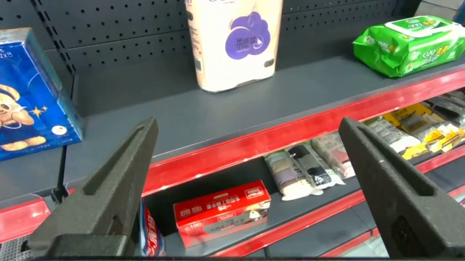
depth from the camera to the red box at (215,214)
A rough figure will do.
From where the picture was taken, the red box at (215,214) is about 579 mm away.
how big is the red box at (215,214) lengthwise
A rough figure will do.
Measured along its longest side, the red box at (215,214) is about 241 mm.
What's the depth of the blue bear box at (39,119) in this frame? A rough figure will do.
The depth of the blue bear box at (39,119) is 303 mm.
